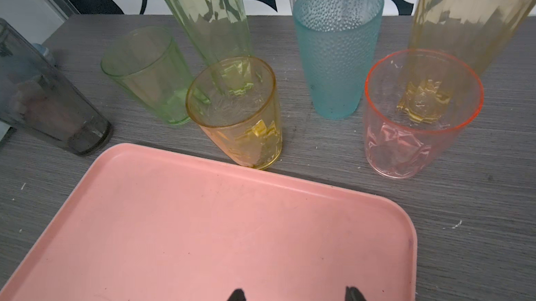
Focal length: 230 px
<question>Which way, right or left, would I slide the gripper in a photo edit to move it toward the dimpled teal tumbler at x=336, y=12?</question>
<answer>right</answer>
<question>Looking at the front of a transparency of this image, is the dimpled teal tumbler at x=336, y=12 on the left or right of the short pink tumbler at x=423, y=89?</question>
<answer>left</answer>
<question>From the point of view of a person staring straight into this camera, is the short pink tumbler at x=423, y=89 toward their right or left?</question>
<answer>left</answer>
